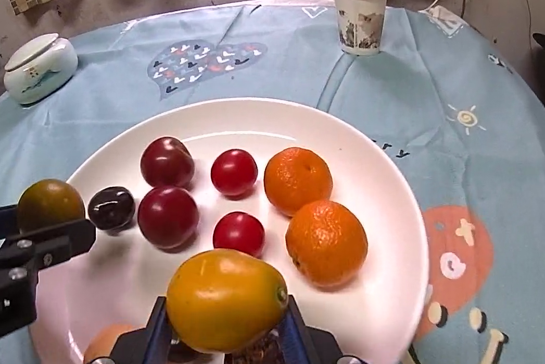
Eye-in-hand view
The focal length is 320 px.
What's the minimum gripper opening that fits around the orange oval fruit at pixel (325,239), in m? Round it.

Approximately 0.04 m

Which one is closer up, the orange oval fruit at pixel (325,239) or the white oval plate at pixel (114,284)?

The orange oval fruit

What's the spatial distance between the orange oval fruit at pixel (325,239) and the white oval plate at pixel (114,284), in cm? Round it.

Approximately 14 cm

